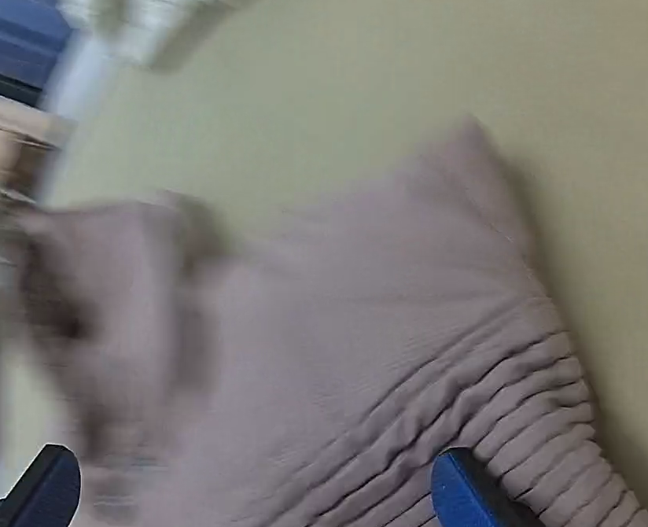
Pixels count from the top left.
Operator: For this image, determine the depth of pixel <93, 130>. Roughly is fine. Reply in plain English.
Robot: It's 114 cm away.
Operator: For this image, determine the depth of pixel <646, 377>. Roughly is fine. Reply in plain English.
Robot: It's 12 cm away.
Operator: For this image, determine the depth of pixel <148, 144>. Roughly is fine. Reply in plain English.
Robot: It's 66 cm away.
Operator: For this image, determine the depth of pixel <631, 304>. Roughly is fine. Reply in plain English.
Robot: It's 13 cm away.
